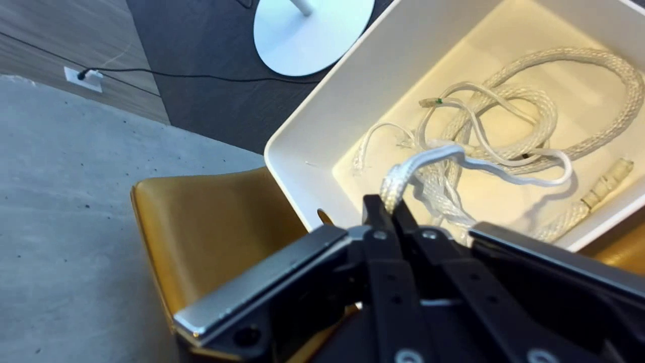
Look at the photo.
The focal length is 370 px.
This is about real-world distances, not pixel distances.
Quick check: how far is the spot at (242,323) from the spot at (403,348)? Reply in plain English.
The distance separating the spot at (242,323) and the spot at (403,348) is roughly 39 millimeters.
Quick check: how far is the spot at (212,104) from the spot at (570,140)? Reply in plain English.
The distance separating the spot at (212,104) and the spot at (570,140) is roughly 1724 millimeters.
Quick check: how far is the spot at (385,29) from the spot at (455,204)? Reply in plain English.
The distance separating the spot at (385,29) and the spot at (455,204) is roughly 239 millimeters.
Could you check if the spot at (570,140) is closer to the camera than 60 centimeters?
yes
